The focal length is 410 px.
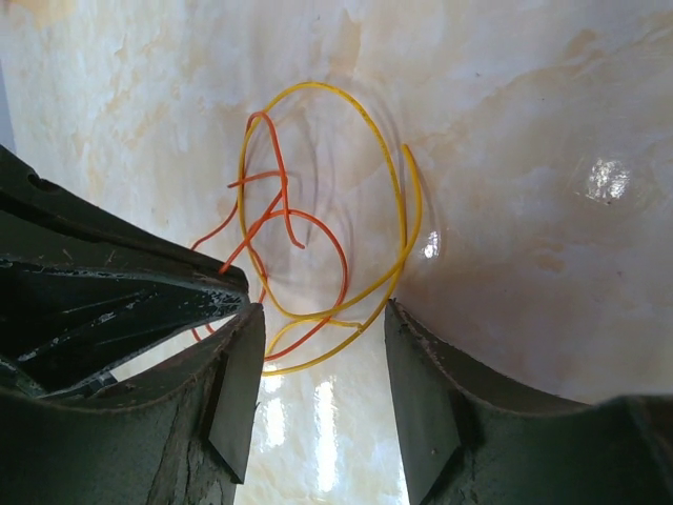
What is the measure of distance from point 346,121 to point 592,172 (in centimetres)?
8.4

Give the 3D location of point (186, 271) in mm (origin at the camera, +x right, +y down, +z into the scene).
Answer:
(-55, 6, 150)

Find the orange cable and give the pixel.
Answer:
(344, 268)

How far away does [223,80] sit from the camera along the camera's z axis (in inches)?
8.01

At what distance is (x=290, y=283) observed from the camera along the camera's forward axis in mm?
193

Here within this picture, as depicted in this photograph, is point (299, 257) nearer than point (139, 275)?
No

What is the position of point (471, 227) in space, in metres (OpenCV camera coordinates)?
(0.041, -0.009, 0.125)

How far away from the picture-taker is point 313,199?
172mm

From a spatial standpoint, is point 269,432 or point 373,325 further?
point 269,432

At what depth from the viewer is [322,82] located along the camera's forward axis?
0.517 feet

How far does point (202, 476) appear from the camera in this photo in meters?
0.074

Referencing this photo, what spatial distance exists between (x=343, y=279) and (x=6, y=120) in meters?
0.697

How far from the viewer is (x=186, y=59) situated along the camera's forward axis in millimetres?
225

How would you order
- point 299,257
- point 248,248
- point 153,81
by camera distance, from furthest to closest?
point 153,81, point 248,248, point 299,257

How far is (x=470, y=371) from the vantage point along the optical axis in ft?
0.283

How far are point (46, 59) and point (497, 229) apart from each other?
19.45 inches

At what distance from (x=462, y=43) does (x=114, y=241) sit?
0.127 meters

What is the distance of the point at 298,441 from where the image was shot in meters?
0.211
